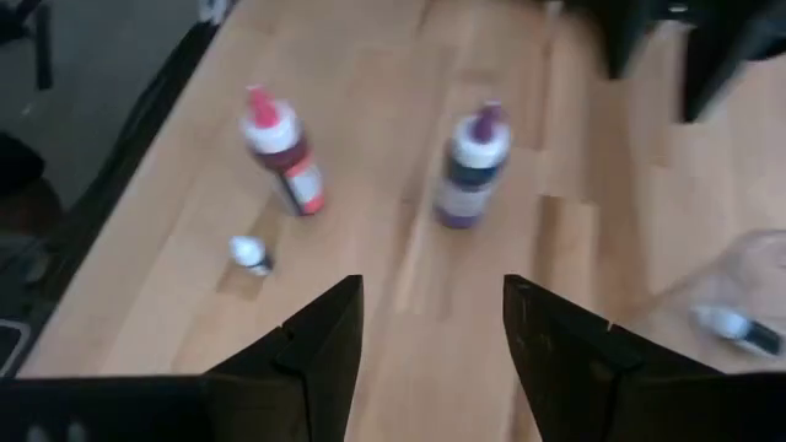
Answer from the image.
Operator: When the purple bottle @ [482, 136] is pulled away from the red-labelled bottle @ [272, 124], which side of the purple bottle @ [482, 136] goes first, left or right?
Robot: Right
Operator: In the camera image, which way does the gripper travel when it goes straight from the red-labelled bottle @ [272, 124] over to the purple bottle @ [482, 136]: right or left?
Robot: Right
